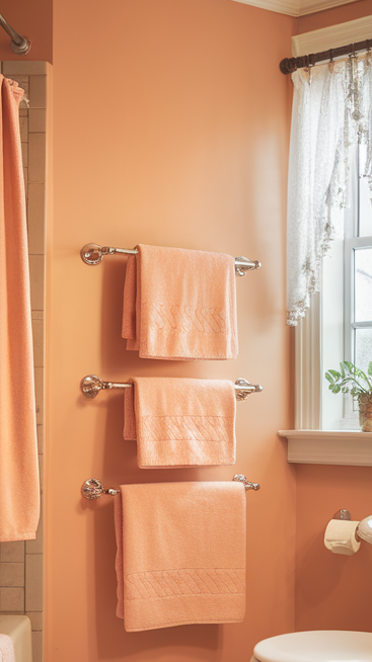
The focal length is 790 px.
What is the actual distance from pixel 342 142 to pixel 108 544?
1.46 m

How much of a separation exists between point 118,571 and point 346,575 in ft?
2.53

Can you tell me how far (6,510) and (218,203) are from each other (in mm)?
1190

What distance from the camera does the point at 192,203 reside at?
101 inches

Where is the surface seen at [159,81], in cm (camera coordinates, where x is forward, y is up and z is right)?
(257, 75, -8)

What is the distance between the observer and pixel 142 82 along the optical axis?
255cm

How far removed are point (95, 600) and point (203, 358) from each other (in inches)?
31.5

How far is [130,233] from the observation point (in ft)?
8.13

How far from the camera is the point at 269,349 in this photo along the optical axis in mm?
2654

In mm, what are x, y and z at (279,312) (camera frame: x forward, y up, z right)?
(2686, 57, 312)

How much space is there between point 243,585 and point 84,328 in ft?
3.04

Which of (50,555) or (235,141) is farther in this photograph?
(235,141)

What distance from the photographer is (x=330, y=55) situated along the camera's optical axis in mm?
2683

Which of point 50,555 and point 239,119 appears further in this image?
point 239,119

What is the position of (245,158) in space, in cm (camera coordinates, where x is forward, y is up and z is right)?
(268, 55, 19)

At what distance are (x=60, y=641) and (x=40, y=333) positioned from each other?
91 cm

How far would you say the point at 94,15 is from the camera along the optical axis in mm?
2496

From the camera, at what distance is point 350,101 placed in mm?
2614

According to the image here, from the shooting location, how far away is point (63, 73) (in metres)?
2.44

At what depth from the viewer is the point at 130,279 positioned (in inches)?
93.3
